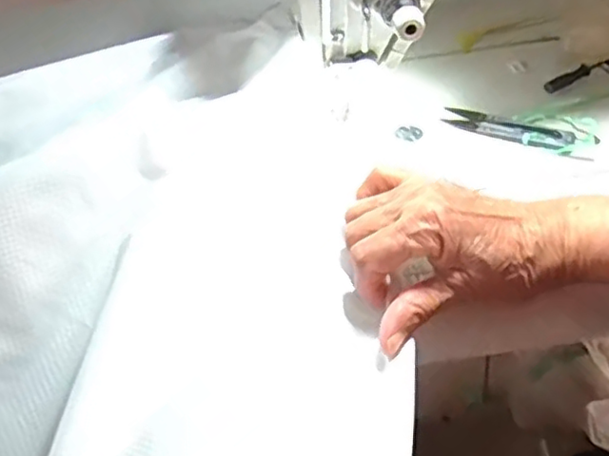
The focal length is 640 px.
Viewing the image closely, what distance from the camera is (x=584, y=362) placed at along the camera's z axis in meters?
0.531

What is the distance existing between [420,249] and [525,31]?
0.328 m

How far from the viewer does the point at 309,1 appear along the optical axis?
390 mm

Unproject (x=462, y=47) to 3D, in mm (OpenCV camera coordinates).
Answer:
(137, -157, 555)

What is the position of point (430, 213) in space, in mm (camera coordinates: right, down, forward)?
(64, -8, 328)

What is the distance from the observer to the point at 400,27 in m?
0.364

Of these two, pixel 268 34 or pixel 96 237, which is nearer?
pixel 96 237

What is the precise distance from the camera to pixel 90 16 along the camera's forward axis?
59.3 cm

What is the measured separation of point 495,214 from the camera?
342 millimetres

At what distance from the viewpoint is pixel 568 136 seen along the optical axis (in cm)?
45.1

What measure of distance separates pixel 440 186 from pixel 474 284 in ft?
0.181

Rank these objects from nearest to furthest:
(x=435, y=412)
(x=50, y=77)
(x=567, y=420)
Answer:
(x=50, y=77)
(x=567, y=420)
(x=435, y=412)

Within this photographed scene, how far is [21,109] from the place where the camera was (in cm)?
46.5

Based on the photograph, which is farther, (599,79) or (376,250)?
(599,79)

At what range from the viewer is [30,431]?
0.330m

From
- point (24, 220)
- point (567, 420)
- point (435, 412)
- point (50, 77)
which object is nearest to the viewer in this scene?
point (24, 220)

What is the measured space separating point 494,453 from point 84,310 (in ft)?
2.479

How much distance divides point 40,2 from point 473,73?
2102mm

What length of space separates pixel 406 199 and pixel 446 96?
201mm

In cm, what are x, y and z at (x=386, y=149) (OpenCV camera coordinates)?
(6.2, -6.0, 48.8)

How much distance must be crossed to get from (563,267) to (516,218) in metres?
0.035

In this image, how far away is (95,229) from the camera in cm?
32.7

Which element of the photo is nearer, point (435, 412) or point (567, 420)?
point (567, 420)
